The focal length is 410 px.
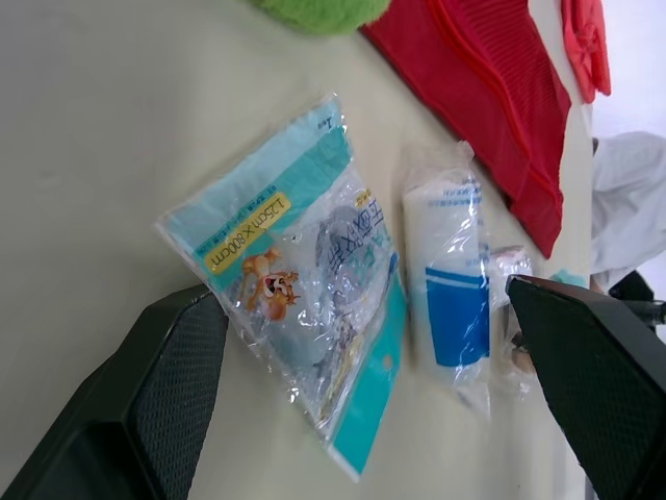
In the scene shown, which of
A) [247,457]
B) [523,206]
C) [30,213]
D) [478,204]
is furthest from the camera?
[523,206]

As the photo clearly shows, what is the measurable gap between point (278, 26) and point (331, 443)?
0.124 m

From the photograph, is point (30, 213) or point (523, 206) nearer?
point (30, 213)

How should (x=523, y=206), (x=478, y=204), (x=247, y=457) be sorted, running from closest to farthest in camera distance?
(x=247, y=457), (x=478, y=204), (x=523, y=206)

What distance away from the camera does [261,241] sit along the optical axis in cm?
9.7

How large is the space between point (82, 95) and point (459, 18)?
0.181 metres

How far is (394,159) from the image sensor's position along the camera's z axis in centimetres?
18.4

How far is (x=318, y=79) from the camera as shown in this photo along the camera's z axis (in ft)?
0.457

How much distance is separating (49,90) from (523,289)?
0.356ft

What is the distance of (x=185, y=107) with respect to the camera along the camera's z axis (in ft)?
0.321

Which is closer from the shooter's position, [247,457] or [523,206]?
[247,457]

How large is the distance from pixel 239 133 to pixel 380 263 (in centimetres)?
6.5

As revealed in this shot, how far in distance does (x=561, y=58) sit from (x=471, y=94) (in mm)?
373

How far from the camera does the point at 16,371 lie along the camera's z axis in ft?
0.236

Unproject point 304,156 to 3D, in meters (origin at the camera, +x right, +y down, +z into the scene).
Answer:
(-0.008, -0.025, 0.111)

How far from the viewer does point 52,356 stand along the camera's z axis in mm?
76

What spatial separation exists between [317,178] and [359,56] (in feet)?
0.252

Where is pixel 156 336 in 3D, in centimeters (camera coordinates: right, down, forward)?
(-2.9, 1.4, 6.7)

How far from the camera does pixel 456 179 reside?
6.43 inches

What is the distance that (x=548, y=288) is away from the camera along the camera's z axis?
0.086m

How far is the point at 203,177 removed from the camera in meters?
0.101

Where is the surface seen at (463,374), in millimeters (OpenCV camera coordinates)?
(53, 50, 166)

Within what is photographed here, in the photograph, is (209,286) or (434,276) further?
(434,276)
